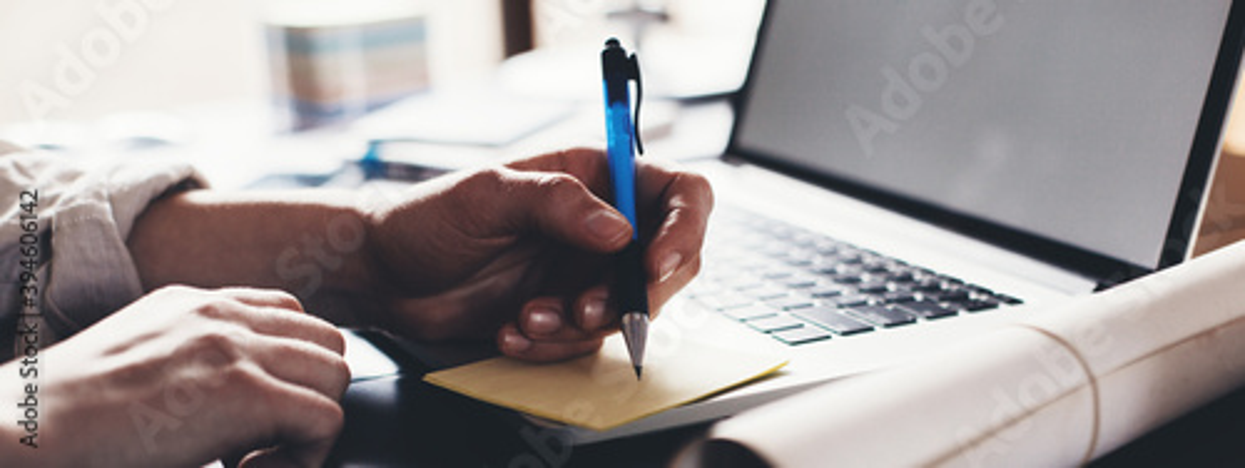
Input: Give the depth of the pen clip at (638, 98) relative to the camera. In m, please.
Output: 0.608 m
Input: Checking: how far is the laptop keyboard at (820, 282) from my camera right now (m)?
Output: 0.602 m
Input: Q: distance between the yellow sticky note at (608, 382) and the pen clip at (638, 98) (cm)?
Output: 16.1 cm
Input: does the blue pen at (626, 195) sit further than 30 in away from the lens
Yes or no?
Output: No
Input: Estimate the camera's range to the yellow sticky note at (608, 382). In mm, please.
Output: 496 mm
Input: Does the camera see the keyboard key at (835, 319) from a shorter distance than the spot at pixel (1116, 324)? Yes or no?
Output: No
